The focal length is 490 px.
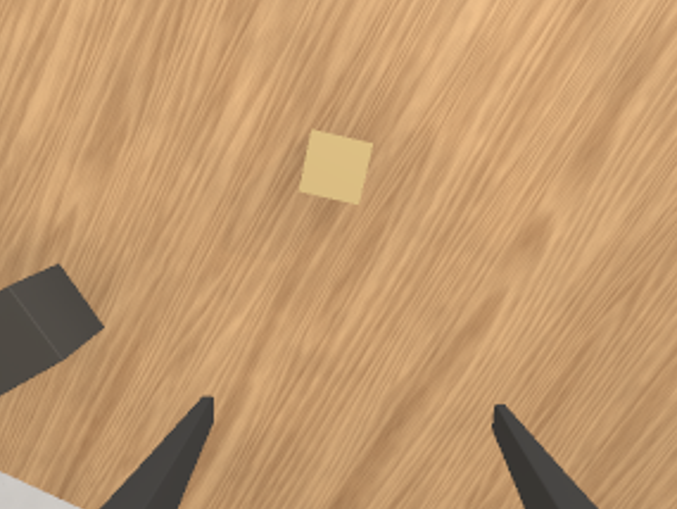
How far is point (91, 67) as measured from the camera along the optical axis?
251 mm

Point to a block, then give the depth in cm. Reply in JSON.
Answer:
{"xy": [22, 329], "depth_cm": 23.7}

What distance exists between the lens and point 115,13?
245mm

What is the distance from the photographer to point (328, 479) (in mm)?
305

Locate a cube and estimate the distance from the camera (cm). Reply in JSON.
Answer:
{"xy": [336, 167], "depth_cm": 23.2}

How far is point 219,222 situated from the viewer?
0.269 m

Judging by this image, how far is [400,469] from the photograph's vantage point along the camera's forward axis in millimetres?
304

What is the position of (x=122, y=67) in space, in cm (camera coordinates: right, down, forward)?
(-11.1, -9.5, 25.1)

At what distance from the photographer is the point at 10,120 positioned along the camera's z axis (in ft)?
0.844

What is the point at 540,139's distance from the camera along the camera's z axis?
257mm

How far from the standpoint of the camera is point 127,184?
0.265m
